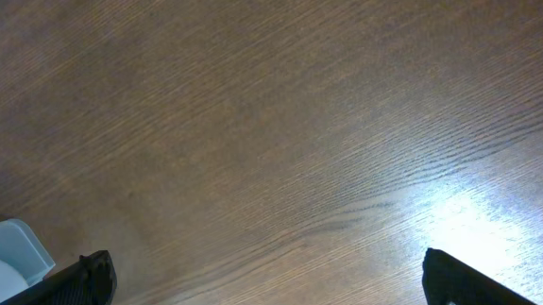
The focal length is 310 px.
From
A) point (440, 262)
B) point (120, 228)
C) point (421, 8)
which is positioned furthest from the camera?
point (120, 228)

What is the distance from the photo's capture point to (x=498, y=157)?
0.962 ft

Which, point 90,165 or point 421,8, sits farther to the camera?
point 90,165

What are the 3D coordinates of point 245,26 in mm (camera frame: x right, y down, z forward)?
(-24, -114, 278)

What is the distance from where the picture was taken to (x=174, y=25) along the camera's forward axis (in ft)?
0.916

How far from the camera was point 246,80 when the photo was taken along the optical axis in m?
0.287

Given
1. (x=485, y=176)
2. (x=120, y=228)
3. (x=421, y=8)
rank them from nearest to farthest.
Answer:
(x=421, y=8) < (x=485, y=176) < (x=120, y=228)

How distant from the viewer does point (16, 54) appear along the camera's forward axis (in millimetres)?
288

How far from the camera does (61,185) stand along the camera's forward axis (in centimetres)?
31.2

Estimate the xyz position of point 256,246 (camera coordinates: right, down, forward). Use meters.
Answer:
(-0.016, 0.099, 0.318)

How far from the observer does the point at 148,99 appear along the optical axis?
292mm

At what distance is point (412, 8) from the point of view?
0.890 feet

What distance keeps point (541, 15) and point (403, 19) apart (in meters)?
0.115

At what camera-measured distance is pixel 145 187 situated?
0.309 m

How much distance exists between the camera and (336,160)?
0.979 ft

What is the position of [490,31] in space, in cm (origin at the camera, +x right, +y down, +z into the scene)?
(19.1, -10.6, 27.3)

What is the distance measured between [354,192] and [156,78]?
221 mm

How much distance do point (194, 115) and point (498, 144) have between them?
28.8 centimetres

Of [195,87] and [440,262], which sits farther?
[195,87]

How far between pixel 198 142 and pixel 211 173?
0.033 meters

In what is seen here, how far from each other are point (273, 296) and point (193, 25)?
286 millimetres

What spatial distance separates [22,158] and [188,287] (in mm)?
221

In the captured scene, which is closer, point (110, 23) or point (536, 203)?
point (110, 23)
